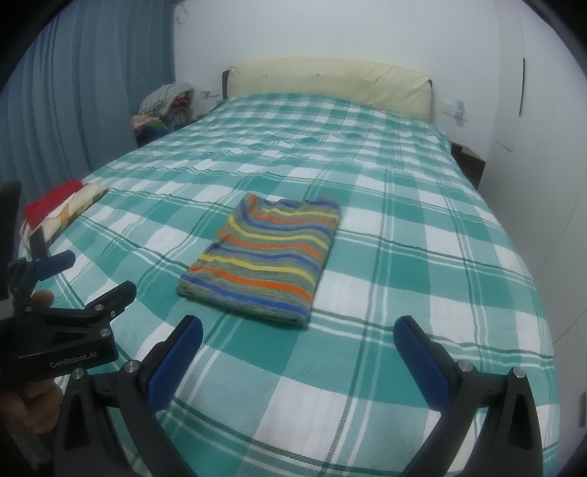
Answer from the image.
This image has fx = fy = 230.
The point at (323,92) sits 50.4 inches from the camera.
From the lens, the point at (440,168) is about 27.4 inches away.
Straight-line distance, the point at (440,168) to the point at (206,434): 38.3 inches.
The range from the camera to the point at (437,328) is 9.5 inches.
